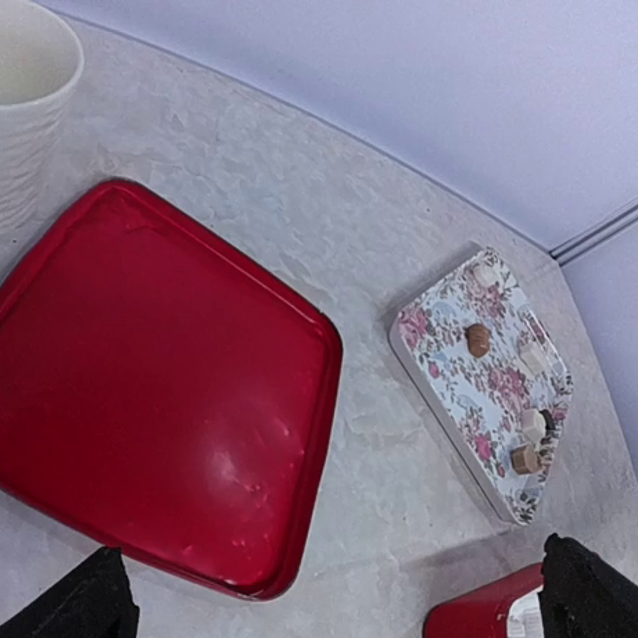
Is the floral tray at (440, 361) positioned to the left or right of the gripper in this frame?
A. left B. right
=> B
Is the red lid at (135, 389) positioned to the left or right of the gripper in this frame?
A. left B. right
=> A
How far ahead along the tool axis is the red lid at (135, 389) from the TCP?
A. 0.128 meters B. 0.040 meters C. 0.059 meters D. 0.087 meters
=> A
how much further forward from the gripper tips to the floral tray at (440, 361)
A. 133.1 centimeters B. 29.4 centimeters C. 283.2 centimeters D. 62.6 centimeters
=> B
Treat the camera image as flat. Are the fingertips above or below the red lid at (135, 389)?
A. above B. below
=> B
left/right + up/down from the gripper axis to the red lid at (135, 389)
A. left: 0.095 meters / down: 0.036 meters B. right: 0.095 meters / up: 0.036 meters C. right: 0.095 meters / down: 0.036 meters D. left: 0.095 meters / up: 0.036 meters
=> A
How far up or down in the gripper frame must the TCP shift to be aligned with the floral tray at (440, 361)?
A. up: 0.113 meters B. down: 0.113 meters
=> B
